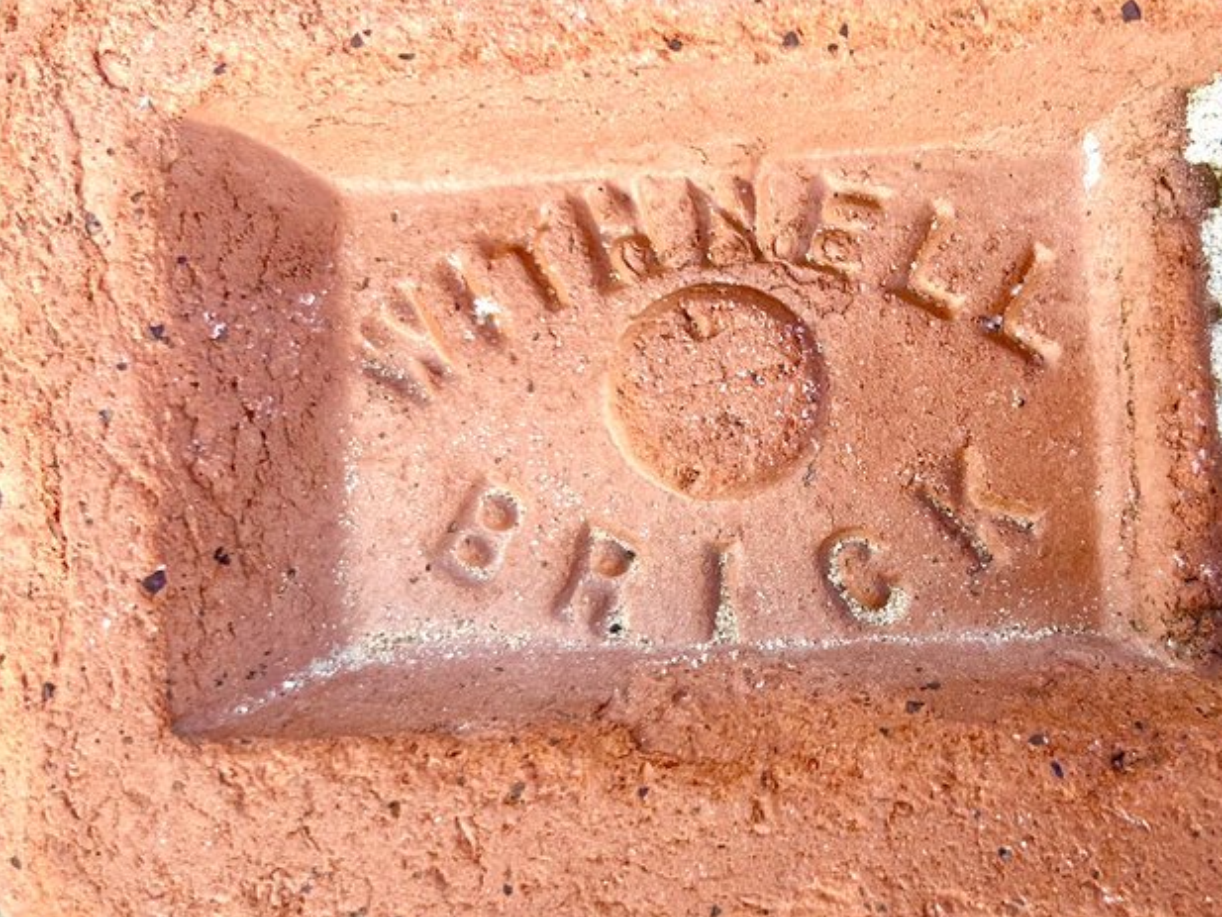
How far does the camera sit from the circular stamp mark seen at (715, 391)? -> Roughly 222 millimetres.
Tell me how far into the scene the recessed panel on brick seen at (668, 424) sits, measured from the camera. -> Roughly 222 millimetres.
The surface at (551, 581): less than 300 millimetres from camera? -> Yes.
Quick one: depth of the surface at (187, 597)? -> Roughly 210 millimetres.
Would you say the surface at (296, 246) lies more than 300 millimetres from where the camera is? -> No.
